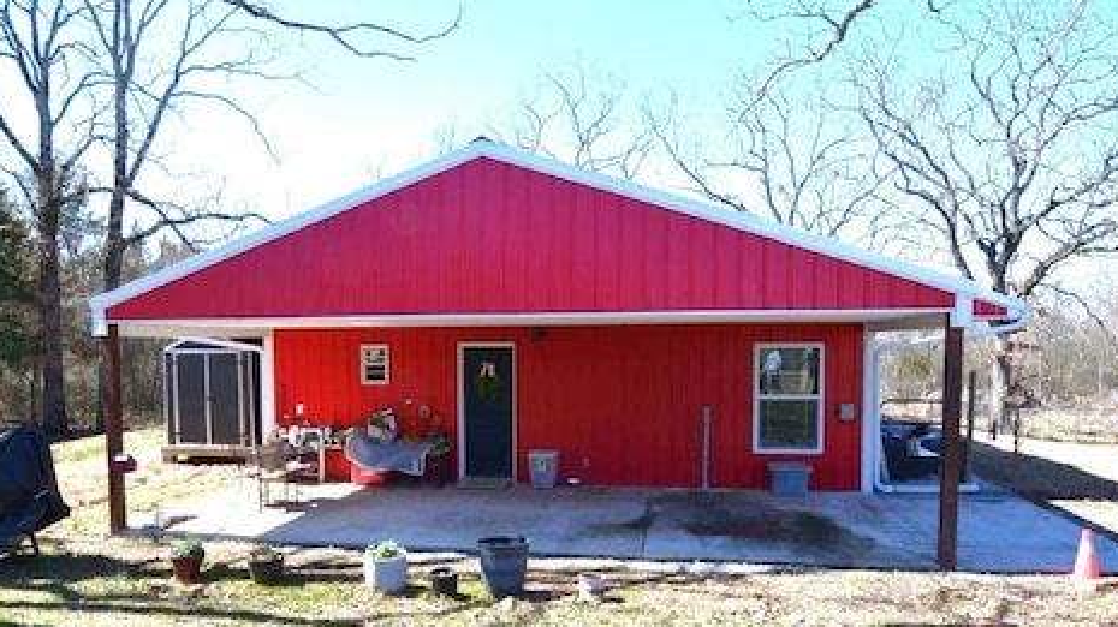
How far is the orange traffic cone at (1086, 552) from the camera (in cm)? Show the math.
Edges: (1083, 528), (1087, 581)
Physical span ≈ 39.2 cm
Span in the image = √((1087 - 1083)² + (581 - 528)²) = 53 px
Focal length ≈ 810 px
Distance from the camera = focal length · physical span / span in the image = 810 · 39.2 / 53 = 599.1 cm
